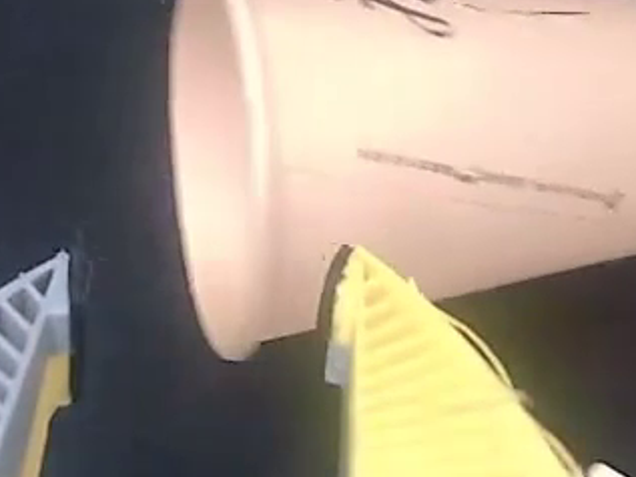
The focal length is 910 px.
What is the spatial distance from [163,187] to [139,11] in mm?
40

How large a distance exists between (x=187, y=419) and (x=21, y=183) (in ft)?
0.209

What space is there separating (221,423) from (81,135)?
0.071 metres

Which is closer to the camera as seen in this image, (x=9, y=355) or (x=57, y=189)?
(x=9, y=355)

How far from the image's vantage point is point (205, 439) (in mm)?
204

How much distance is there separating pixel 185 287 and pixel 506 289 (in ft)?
0.233

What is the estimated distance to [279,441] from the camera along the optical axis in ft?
0.680

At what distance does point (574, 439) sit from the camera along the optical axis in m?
0.217

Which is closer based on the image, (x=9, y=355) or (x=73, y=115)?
(x=9, y=355)

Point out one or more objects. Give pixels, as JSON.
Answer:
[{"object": "paper cup", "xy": [458, 155]}]

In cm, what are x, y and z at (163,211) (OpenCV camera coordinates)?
(-3.4, -0.6, 19.9)

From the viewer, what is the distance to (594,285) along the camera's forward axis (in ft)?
0.706

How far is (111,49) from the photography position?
0.638 ft

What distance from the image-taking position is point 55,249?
0.196 m

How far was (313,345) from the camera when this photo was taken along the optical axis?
0.207 metres

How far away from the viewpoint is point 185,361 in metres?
0.202

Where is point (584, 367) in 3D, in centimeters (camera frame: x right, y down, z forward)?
(5.7, 2.8, 21.6)
